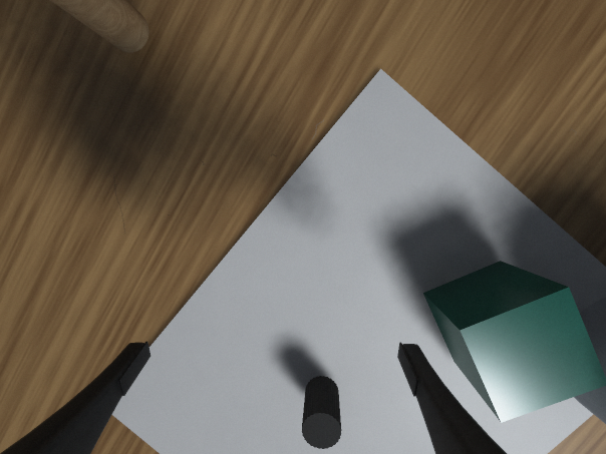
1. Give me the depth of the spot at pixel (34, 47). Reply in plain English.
The camera is separated from the spot at pixel (34, 47) by 17.3 centimeters.
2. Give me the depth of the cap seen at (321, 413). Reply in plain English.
The camera is separated from the cap seen at (321, 413) by 15.0 centimeters.
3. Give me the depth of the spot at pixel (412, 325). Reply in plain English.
The camera is separated from the spot at pixel (412, 325) by 17.3 centimeters.
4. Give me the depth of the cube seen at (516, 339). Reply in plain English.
The camera is separated from the cube seen at (516, 339) by 12.2 centimeters.
